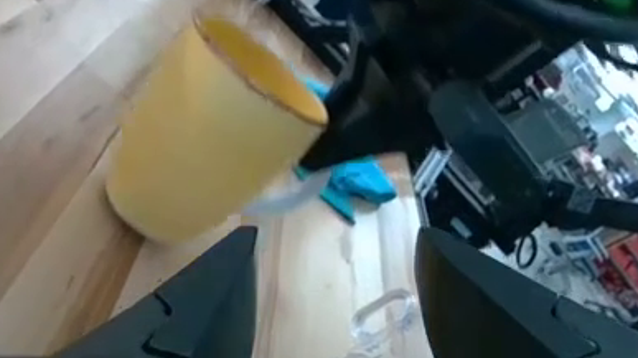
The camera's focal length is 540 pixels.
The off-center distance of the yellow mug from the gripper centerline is 1.7 in left.
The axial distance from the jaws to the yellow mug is 5.4 in.
